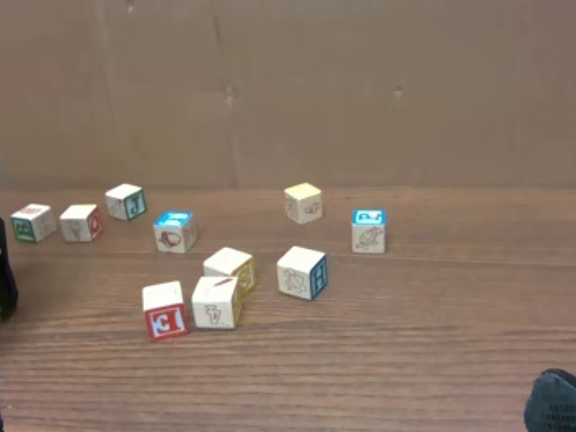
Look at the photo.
**I want to know how far the surface at [537, 304] is from the camera. I need it in inches.**
16.2

**Tell me how far into the scene the surface at [328, 274] sits, measured from the camera. I need it in inches.**
18.4

**Between the surface at [256, 419] and the surface at [28, 268], which is at greater depth?**
surface at [28, 268]

**Which one is closer to the lens, the surface at [485, 150] or the surface at [400, 377], in this image?**
surface at [400, 377]

**Say whether the surface at [111, 0] is located less than 10 in from the camera that shot this.**
no

